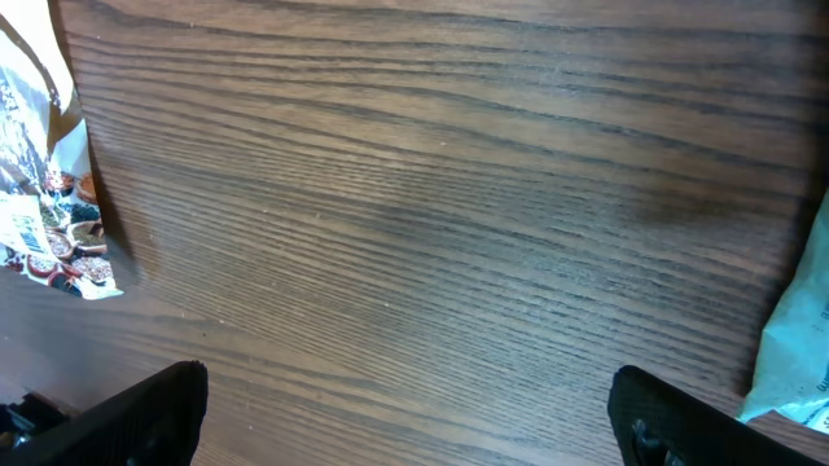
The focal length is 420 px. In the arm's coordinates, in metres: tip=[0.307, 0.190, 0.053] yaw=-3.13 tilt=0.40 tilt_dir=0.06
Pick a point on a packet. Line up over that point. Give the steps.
Packet: at (53, 240)
Spot straight below the gripper: (481, 262)
Gap right in the image ≈ -0.217 m
Gap up in the image ≈ -0.024 m, ignoring height (the point only appears above the landing spot because of the viewpoint)
Image right, in the arm's axes = (cos(yaw), sin(yaw)) = (cos(-3.13), sin(-3.13)) = (-1.000, -0.012)
Image up, in the arm's axes = (-sin(yaw), cos(yaw)) = (0.012, -1.000)
Move = gap right · image right + gap up · image up = -0.217 · (-1.000, -0.012) + (-0.024) · (0.012, -1.000) = (0.217, 0.027) m
Target = tip + move = (0.307, 0.190) + (0.217, 0.027) = (0.524, 0.217) m
Length of the move = √(0.217² + 0.027²) = 0.219 m
Lined up before the move (within 0.02 m)? 0.219 ≥ 0.02, so no
